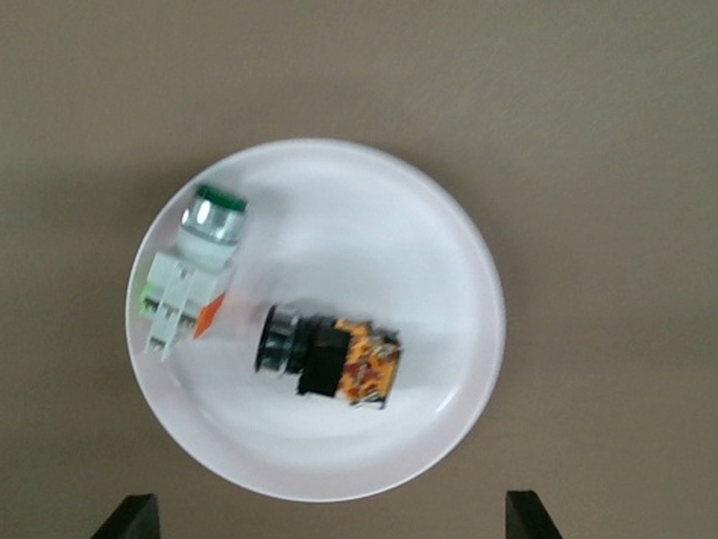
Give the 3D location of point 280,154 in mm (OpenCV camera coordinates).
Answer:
(-36, -53, 274)

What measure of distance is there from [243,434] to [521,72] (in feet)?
0.758

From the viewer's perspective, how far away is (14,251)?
30.3cm

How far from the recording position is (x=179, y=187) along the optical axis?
0.293 m

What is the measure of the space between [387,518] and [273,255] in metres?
0.161

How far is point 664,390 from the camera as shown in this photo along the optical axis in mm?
302

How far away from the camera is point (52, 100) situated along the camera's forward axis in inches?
11.29

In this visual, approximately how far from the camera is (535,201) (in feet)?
0.938

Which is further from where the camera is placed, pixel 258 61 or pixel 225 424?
pixel 225 424

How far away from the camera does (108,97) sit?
28.5 centimetres

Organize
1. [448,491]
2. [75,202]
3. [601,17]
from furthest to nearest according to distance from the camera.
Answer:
[448,491]
[75,202]
[601,17]

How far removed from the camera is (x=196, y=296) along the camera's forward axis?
0.872ft

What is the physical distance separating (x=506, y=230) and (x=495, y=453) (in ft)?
0.399

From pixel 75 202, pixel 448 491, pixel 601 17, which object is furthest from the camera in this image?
pixel 448 491

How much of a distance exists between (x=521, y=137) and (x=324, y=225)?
104mm

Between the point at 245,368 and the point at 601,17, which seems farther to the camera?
the point at 245,368

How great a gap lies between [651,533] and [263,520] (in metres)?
0.219

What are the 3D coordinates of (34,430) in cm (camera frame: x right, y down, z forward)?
(-18.0, 8.9, 32.3)

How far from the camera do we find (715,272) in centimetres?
28.8

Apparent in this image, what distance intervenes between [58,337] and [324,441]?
0.497ft

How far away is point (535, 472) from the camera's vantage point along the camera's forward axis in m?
0.315

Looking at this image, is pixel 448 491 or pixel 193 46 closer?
pixel 193 46

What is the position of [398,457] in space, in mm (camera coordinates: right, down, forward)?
(21, 100, 307)
